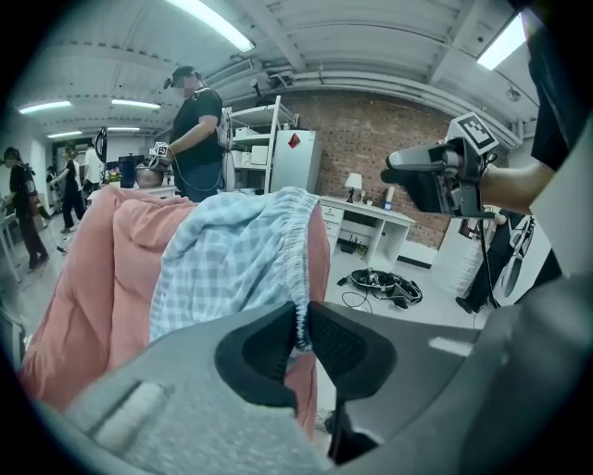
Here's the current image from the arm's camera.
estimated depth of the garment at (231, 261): 144 millimetres
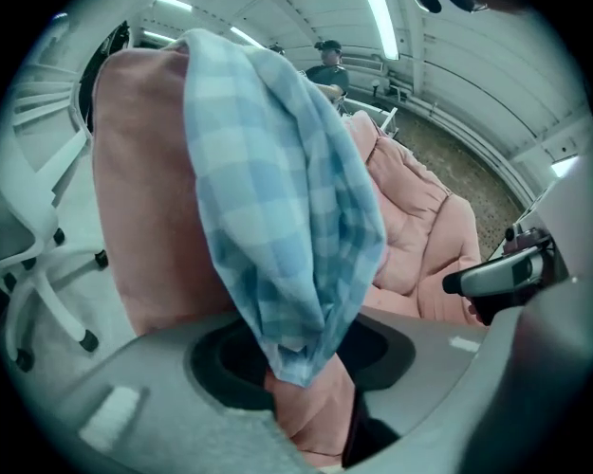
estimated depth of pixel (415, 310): 287 millimetres
